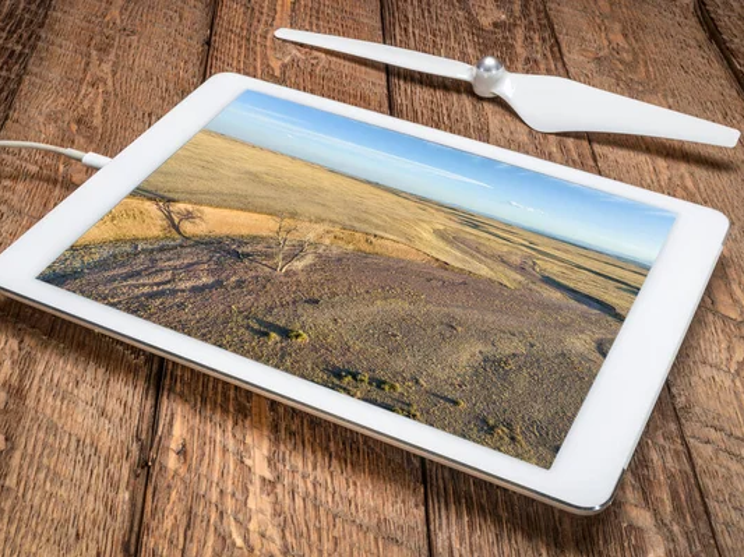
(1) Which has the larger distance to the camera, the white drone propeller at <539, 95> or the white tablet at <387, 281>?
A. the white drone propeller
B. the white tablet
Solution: A. the white drone propeller
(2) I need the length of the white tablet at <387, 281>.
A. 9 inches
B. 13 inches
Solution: A. 9 inches
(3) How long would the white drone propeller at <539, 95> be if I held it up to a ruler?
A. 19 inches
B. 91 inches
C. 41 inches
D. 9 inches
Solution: D. 9 inches
